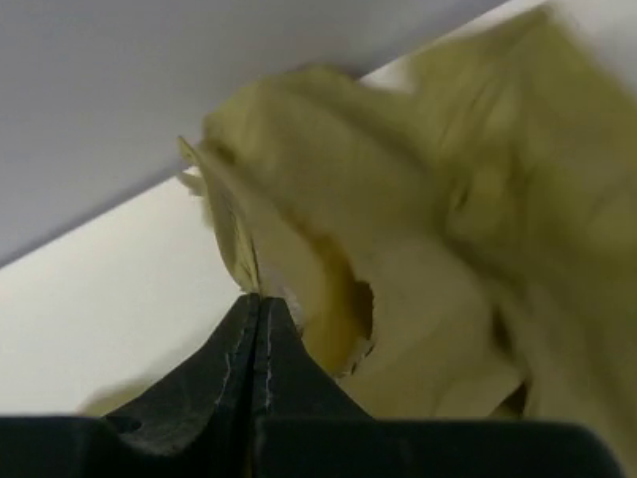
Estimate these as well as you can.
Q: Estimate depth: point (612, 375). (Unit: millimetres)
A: 308mm
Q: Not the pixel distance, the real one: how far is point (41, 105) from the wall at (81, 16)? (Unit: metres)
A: 0.069m
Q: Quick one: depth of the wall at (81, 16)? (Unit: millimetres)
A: 279mm
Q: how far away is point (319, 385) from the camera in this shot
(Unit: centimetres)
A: 9.2cm
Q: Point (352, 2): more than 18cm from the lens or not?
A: Yes
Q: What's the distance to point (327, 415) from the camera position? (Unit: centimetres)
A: 8.1cm
